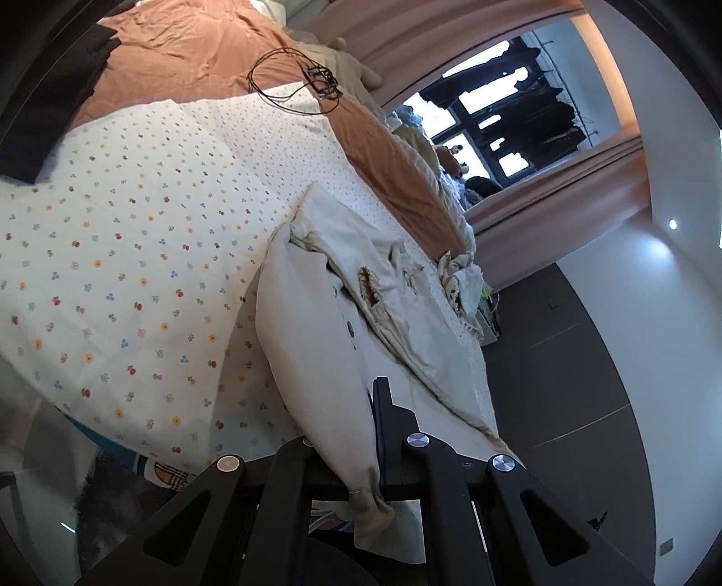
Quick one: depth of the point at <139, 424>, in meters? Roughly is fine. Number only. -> 0.14
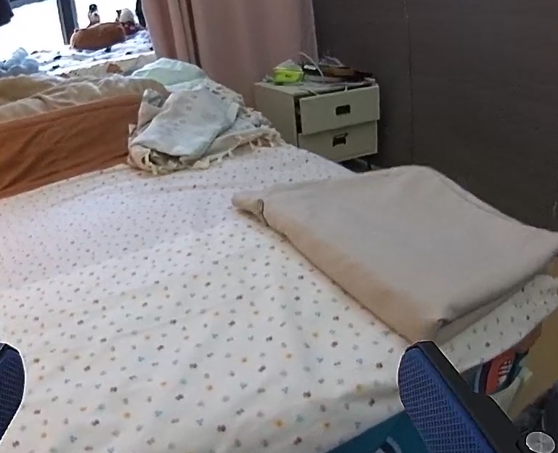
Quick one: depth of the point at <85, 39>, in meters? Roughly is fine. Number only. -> 2.14
